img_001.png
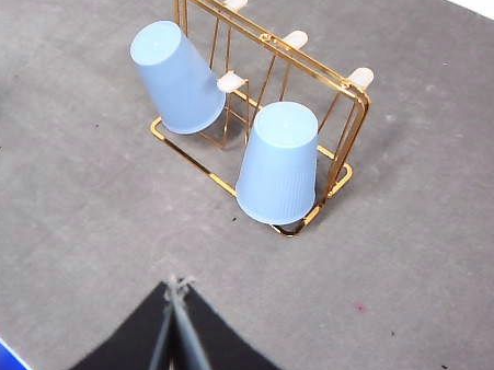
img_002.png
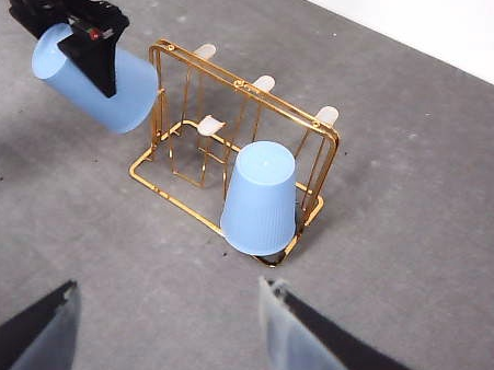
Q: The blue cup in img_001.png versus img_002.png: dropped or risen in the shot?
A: risen
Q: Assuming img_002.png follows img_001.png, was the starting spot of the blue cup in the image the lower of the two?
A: no
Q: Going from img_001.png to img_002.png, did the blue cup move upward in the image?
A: no
